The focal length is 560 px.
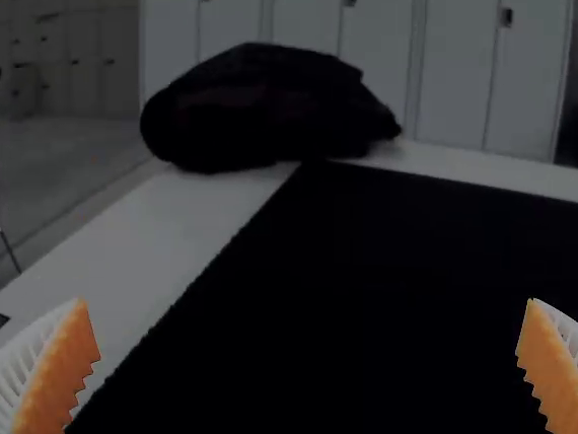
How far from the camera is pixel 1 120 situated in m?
4.111

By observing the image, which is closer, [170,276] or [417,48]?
[170,276]

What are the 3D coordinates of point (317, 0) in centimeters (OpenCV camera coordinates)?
(17.1, -136.8, 329.3)

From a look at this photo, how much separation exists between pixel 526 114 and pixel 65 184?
275.5 cm

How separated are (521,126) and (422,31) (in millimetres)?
860

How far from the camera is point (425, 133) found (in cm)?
344.8

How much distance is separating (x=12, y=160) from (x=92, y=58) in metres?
1.226

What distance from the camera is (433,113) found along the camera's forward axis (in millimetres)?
3376

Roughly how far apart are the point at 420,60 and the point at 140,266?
301.1 centimetres

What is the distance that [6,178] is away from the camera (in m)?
2.830

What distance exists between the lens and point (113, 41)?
3.848 m

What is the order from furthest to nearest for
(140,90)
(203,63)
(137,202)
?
(140,90) → (203,63) → (137,202)

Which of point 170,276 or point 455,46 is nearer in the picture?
point 170,276

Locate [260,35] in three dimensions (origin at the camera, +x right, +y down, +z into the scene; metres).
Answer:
(-0.197, -1.181, 3.482)

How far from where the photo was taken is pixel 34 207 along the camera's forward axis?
247.5 cm

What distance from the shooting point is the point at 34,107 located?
13.834ft

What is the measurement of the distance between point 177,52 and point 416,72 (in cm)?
163.3

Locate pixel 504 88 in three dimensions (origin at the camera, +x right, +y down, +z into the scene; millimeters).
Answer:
(1325, -800, 3160)

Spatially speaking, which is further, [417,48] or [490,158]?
[417,48]

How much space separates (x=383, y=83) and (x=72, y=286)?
309.7cm

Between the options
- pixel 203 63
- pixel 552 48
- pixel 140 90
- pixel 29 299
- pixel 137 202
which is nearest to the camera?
pixel 29 299

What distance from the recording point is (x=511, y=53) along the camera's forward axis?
10.025 feet

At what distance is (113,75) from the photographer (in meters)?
3.957
